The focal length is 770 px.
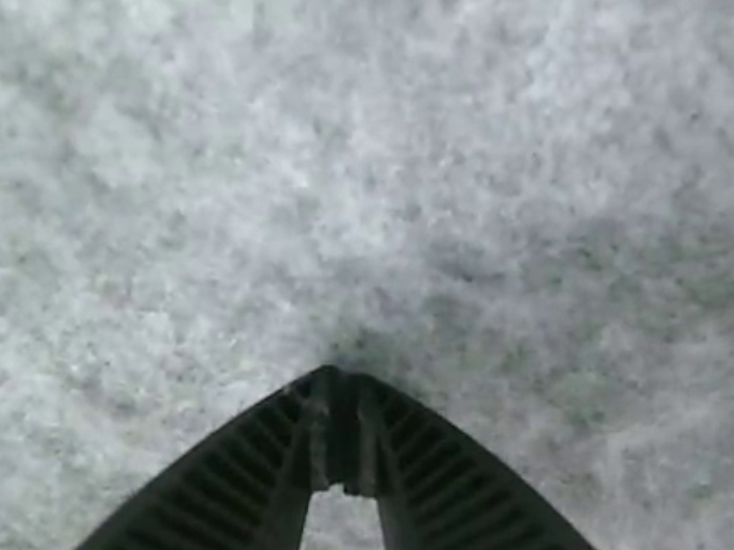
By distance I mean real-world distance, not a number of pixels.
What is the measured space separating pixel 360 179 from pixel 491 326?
30 mm

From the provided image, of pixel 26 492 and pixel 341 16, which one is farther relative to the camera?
pixel 26 492

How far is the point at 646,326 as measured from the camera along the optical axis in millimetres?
116

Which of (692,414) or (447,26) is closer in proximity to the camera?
(447,26)

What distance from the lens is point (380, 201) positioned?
11.0 cm

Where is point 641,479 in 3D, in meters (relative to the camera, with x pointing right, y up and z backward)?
(0.045, -0.034, -0.128)

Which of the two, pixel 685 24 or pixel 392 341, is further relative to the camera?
pixel 392 341

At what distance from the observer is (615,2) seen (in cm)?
9.8

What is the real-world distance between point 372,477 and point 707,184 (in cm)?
6.2

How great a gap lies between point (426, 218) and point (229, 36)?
0.037m

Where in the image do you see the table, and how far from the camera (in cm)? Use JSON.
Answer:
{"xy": [561, 116], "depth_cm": 10.4}

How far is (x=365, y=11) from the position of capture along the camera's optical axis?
0.327ft

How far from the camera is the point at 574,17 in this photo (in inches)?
3.89

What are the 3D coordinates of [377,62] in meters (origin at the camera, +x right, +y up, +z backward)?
(0.001, 0.028, -0.102)

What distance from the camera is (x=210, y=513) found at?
9.5 cm

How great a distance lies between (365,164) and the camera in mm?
108

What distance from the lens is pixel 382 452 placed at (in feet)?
0.354
